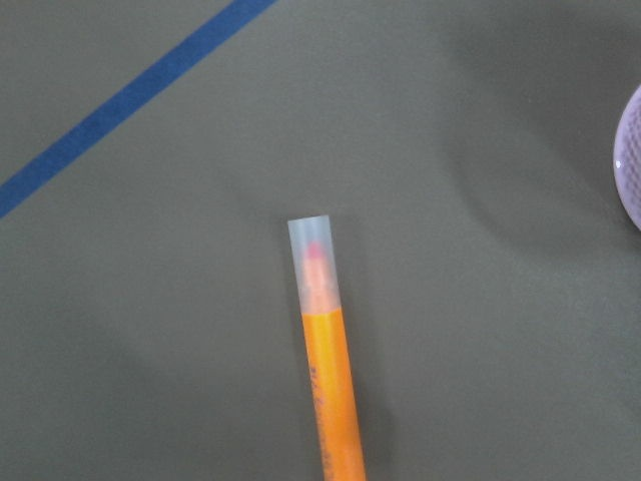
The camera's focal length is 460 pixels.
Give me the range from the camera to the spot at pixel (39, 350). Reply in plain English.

From the viewpoint of this photo, the spot at pixel (39, 350) is 186 mm away.

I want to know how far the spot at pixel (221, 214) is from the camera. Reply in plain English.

The distance between the lens and the spot at pixel (221, 214) is 183 mm.

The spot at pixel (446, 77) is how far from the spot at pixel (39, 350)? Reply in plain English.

The spot at pixel (446, 77) lies at a distance from the spot at pixel (39, 350) of about 194 mm.

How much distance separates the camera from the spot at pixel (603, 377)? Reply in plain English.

In camera coordinates, the spot at pixel (603, 377) has a depth of 186 mm.

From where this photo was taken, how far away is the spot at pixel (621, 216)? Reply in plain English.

The z-distance from the camera to the spot at pixel (621, 216) is 182 mm.

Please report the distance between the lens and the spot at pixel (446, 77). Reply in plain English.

The distance between the lens and the spot at pixel (446, 77) is 180 mm.

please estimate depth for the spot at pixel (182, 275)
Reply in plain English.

Along the camera's viewing axis, the spot at pixel (182, 275) is 184 mm out.

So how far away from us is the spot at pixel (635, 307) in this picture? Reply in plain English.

The spot at pixel (635, 307) has a depth from the camera of 185 mm.

